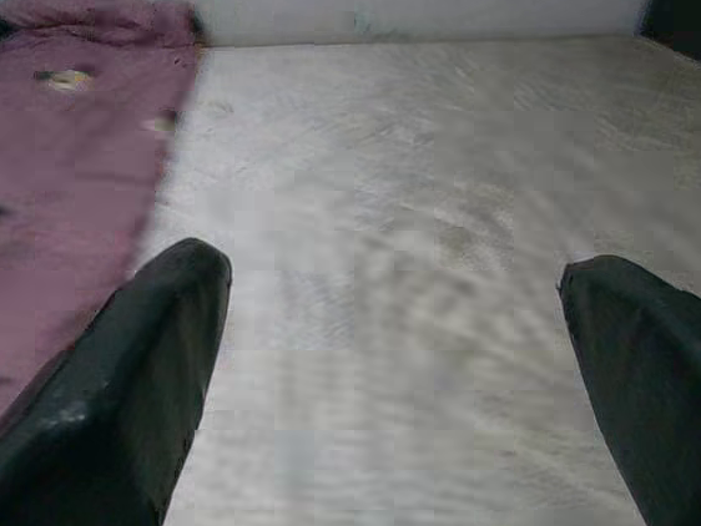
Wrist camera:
the surface at (41, 133)–the surface at (150, 97) distance (centimeters): 20.4
the surface at (242, 263) depth (from camera) (centimeters): 66.7
the surface at (415, 101) depth (centimeters): 106.8
camera range to the surface at (41, 133) (centimeters): 88.0
